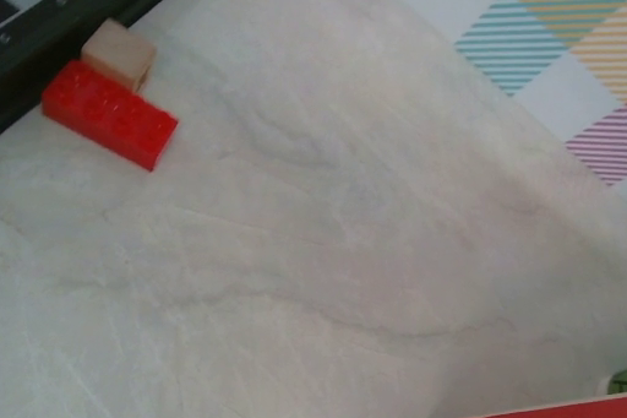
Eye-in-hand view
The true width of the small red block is 35 mm.
